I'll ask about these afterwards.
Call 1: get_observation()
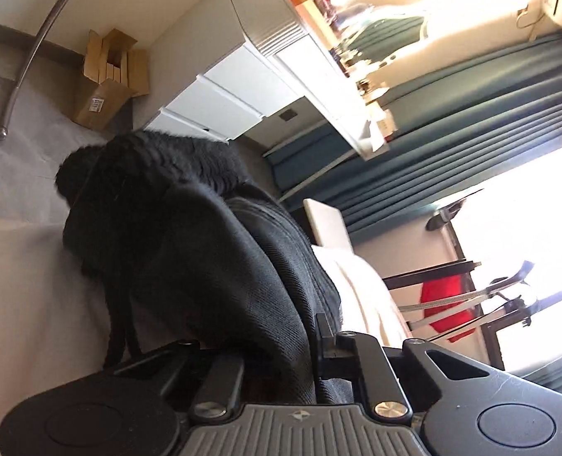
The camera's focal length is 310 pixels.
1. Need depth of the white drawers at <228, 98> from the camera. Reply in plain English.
Around 1.0m.
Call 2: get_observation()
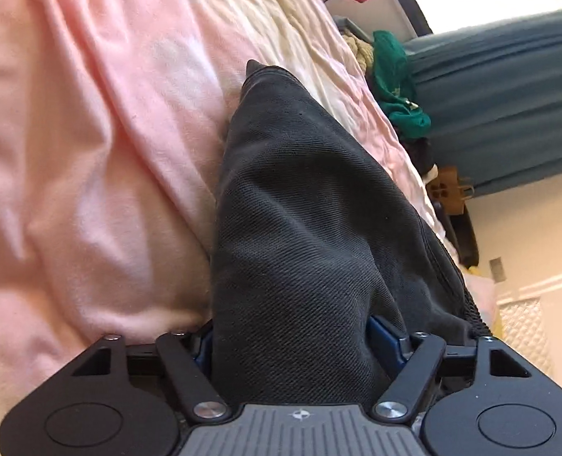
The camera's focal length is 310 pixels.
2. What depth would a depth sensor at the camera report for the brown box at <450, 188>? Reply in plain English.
I'd say 1.8m.
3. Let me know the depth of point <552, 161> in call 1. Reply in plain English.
Maybe 1.4m.
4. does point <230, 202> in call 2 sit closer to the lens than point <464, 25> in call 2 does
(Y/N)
Y.
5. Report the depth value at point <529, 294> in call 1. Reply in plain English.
Maybe 0.9m.
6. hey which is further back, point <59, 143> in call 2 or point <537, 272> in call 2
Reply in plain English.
The farther one is point <537, 272> in call 2.
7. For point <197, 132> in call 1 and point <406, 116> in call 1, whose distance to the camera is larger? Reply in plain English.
Point <406, 116> in call 1 is farther.
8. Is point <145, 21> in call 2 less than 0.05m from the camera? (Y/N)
N.
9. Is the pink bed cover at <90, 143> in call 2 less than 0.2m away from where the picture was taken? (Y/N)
Y.
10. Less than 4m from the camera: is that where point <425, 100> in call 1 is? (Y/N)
Y.
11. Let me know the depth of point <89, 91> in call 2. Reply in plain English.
The depth is 0.1m.
